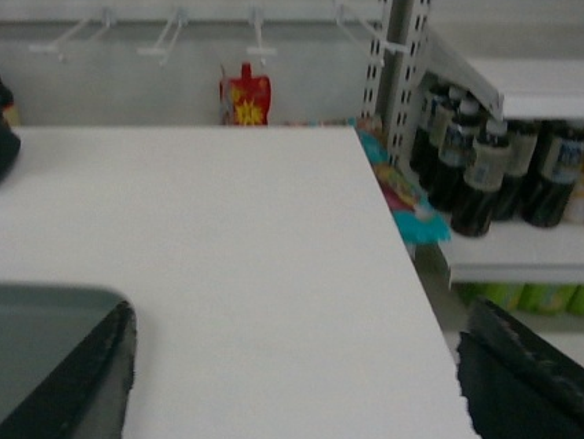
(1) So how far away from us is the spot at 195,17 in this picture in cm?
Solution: Around 93.9 centimeters
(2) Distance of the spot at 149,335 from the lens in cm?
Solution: Around 35.5 centimeters
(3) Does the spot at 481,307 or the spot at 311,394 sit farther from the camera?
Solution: The spot at 311,394
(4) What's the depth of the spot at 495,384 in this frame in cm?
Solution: Around 9.1 centimeters
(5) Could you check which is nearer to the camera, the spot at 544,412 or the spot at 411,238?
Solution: The spot at 544,412
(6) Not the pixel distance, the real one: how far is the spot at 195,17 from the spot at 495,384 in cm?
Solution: Around 95.3 centimeters
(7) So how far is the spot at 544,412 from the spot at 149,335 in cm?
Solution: Around 30.8 centimeters
